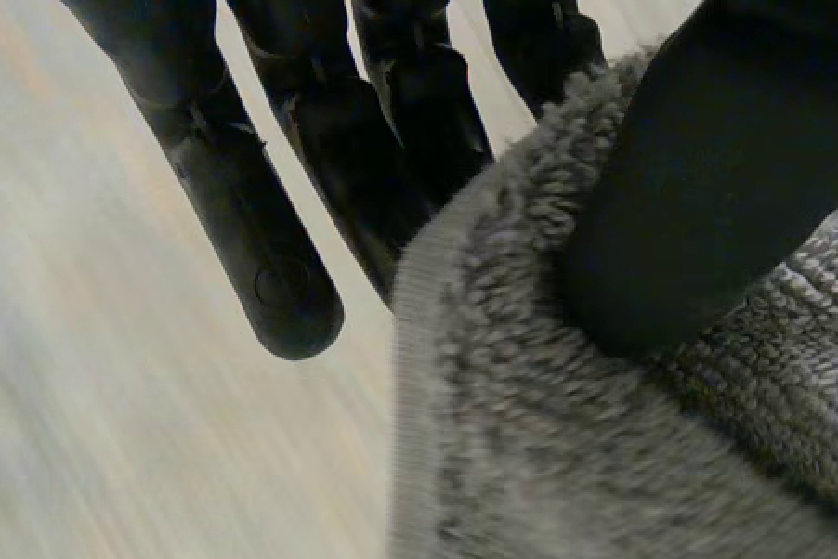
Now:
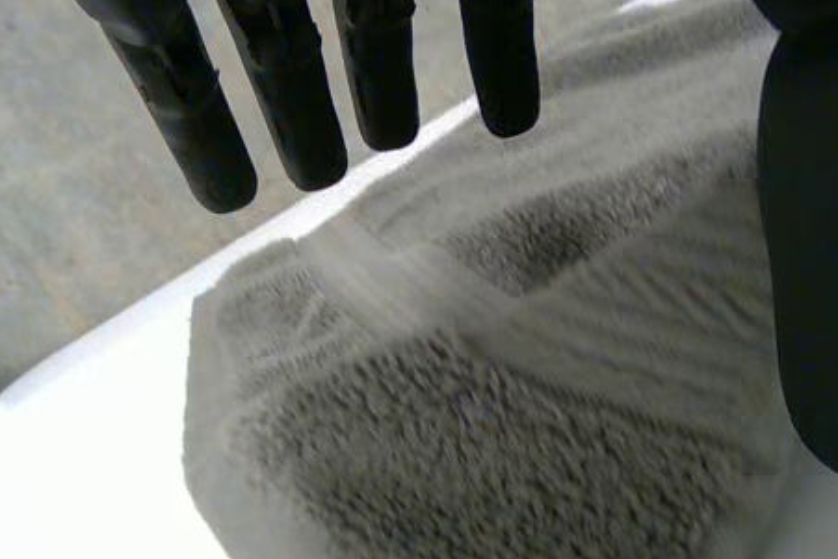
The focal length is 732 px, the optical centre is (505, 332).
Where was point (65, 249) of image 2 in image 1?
out of view
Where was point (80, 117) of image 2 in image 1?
out of view
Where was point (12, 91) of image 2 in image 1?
[220, 551]
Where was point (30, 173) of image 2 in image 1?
out of view
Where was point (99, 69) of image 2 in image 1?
[303, 526]
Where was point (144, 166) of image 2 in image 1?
out of view
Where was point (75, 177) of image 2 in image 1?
out of view
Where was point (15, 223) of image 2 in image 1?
out of view
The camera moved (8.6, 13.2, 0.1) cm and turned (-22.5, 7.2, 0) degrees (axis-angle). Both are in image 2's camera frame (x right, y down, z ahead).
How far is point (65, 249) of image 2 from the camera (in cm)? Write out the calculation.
Match in image 1: out of view, so can't triangulate
Depth by eye ≈ 60.0 cm
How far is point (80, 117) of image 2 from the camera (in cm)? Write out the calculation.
Match in image 1: out of view, so can't triangulate
Depth by eye ≈ 57.3 cm
